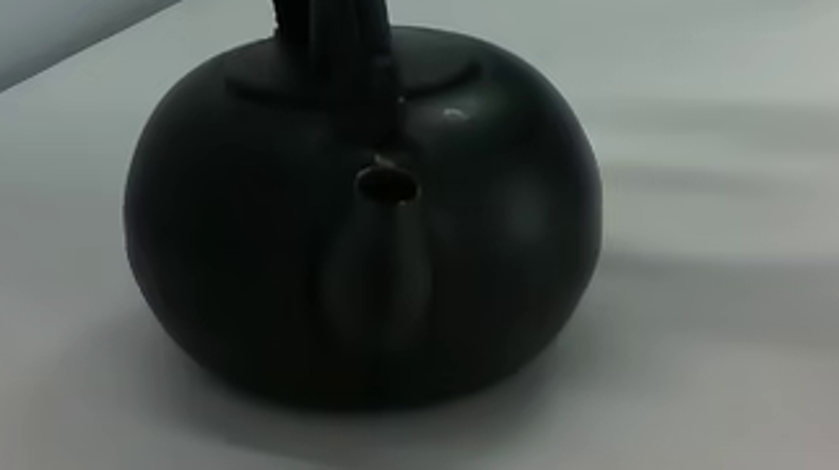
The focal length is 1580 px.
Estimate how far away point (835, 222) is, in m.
0.53
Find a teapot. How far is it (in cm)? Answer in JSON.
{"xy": [364, 242], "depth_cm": 37.7}
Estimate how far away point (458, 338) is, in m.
0.39
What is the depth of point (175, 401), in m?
0.44
